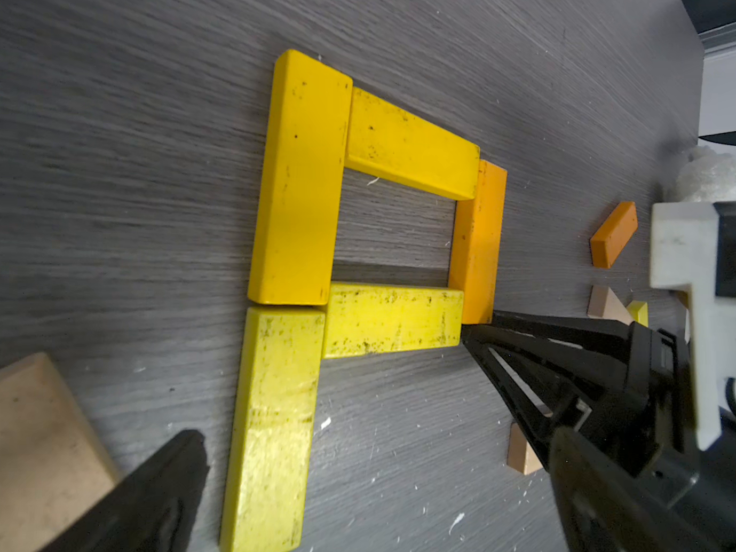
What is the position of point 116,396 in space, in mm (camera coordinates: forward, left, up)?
(119, 82, -36)

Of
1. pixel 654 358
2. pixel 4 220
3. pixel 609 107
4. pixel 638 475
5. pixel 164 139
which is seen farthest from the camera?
pixel 609 107

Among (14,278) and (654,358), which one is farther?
(654,358)

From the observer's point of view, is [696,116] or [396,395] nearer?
[396,395]

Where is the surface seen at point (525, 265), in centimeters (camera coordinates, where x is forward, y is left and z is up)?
(27.2, -12.0, 0.8)

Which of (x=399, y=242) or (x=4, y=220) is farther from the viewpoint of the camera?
(x=399, y=242)

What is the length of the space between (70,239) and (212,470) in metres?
0.091

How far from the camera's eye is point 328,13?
0.496 ft

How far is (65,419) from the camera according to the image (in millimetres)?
100

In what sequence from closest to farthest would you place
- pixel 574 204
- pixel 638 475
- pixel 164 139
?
pixel 164 139 < pixel 638 475 < pixel 574 204

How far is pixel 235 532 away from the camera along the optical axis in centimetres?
13.5

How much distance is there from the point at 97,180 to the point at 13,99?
0.026m

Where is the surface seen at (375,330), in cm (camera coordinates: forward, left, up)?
(16.6, -0.4, -2.3)

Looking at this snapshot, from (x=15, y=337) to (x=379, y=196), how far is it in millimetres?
141

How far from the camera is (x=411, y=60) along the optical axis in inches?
7.22

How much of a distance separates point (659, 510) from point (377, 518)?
158mm

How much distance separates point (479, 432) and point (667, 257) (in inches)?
6.30

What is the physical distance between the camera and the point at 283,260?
135 mm

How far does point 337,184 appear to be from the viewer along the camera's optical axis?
5.73 inches

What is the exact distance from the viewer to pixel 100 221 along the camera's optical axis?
0.110m

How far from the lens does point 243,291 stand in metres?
0.141

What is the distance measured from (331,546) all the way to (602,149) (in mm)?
386

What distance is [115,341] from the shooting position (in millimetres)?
117
